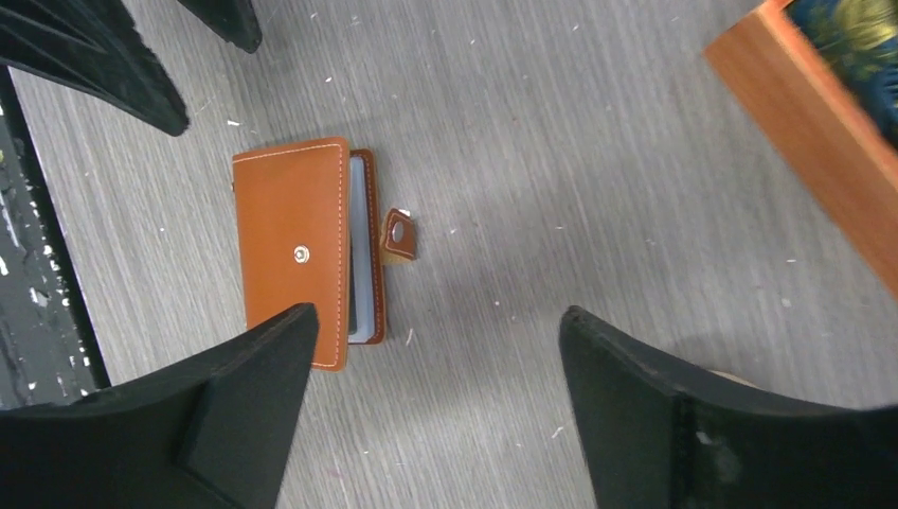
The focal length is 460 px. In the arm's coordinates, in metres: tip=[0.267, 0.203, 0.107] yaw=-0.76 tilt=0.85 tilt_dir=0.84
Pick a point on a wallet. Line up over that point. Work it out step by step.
Wallet: pixel (291, 249)
Spot straight below the gripper: (444, 289)
Gap right in the image ≈ -0.070 m
Gap up in the image ≈ 0.022 m
Image right, in the arm's axes = (cos(yaw), sin(yaw)) = (cos(-0.76), sin(-0.76)) = (0.725, -0.689)
Image up, in the arm's axes = (-sin(yaw), cos(yaw)) = (0.689, 0.725)
Move = gap right × image right + gap up × image up = -0.070 × (0.725, -0.689) + 0.022 × (0.689, 0.725) = (-0.036, 0.064) m
Goal = tip + move = (0.267, 0.203) + (-0.036, 0.064) = (0.231, 0.267) m
Length of the move = √((-0.036)² + 0.064²) = 0.073 m
Lined up to begin with (within 0.02 m)? 0.073 ≥ 0.02, so no
